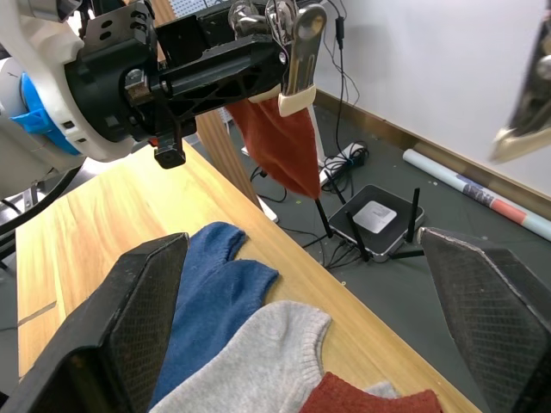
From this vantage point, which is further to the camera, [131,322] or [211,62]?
[211,62]

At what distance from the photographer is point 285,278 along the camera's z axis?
328 mm

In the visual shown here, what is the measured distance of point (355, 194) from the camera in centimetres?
119.3

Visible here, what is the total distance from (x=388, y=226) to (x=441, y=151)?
0.359 m

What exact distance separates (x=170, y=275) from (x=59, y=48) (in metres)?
0.119

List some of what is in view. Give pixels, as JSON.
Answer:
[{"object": "rust red sock", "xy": [284, 142]}]

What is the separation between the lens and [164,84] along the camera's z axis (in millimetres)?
148

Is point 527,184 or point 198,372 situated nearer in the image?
point 198,372

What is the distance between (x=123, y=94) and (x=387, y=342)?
0.250 meters

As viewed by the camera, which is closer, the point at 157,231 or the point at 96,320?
the point at 96,320

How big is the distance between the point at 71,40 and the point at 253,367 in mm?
252

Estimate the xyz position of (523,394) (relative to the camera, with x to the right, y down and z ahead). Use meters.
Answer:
(0.046, 0.036, 0.062)

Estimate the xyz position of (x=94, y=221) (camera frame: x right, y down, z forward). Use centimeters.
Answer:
(-26.4, 2.5, 48.3)

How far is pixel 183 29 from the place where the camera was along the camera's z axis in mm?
170

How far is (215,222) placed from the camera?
0.396 m

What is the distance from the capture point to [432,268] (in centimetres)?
9.7

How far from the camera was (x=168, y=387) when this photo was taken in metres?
0.282

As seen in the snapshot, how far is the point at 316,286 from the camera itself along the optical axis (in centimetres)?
31.1
